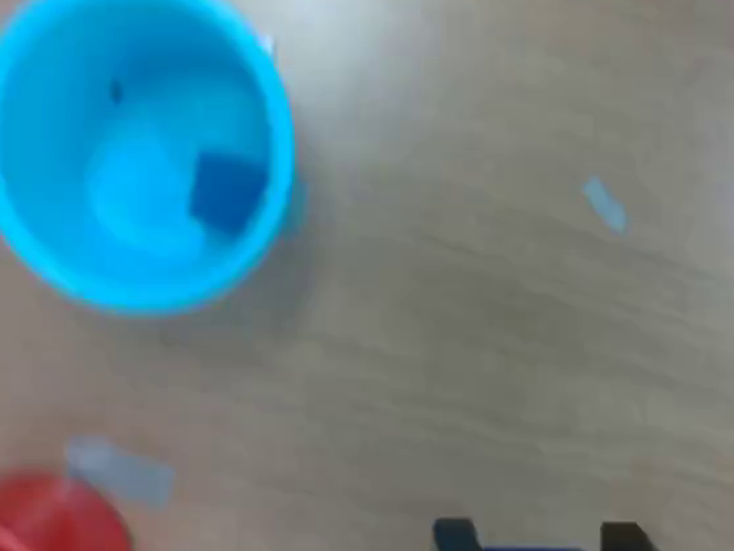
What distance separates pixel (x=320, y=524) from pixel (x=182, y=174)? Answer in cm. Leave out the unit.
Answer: 15.7
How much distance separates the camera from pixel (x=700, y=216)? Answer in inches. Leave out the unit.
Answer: 12.8
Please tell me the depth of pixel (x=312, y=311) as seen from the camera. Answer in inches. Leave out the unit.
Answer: 13.1
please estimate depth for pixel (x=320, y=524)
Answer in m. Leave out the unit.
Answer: 0.342
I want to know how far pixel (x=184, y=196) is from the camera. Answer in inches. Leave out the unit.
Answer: 12.6
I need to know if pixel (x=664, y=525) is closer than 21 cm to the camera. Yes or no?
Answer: no
